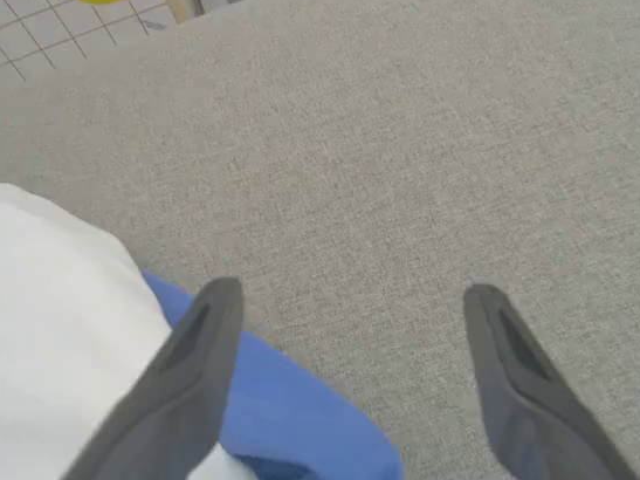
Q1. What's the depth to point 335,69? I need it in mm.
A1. 309 millimeters, roughly.

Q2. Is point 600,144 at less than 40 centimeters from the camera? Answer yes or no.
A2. Yes.

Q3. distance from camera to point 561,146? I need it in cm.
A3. I'd estimate 25.4 centimeters.

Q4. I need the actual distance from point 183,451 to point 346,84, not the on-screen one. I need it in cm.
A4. Roughly 24.7 centimeters in a straight line.

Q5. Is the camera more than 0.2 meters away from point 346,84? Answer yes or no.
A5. Yes.

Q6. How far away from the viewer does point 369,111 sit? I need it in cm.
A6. The camera is 28.4 centimeters from point 369,111.

